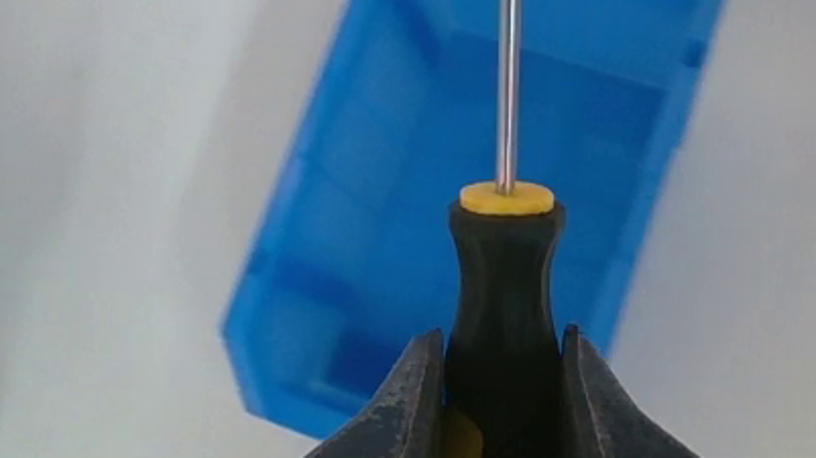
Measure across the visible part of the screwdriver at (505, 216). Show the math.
True size ≈ 1.7 cm
Edge pixels: (450, 216), (561, 217)
Size in pixels = √((561 − 450)² + (217 − 216)²) = 111 px
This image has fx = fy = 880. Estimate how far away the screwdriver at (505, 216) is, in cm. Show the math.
Depth = focal length × true size / size in pixels = 880 × 1.7 / 111 = 13.5 cm
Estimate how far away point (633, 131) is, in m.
0.46
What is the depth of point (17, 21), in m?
0.52
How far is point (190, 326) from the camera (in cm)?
47.3
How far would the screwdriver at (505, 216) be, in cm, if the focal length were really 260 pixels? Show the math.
Depth = focal length × true size / size in pixels = 260 × 1.7 / 111 = 4.0 cm
